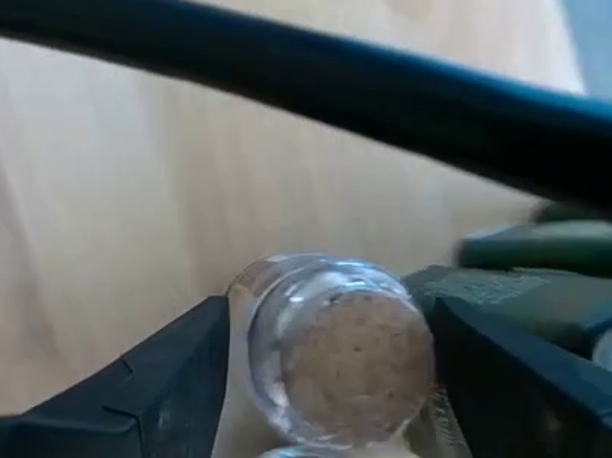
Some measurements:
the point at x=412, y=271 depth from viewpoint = 161mm
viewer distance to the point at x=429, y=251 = 163mm
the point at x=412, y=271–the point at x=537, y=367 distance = 89mm
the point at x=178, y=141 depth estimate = 140mm
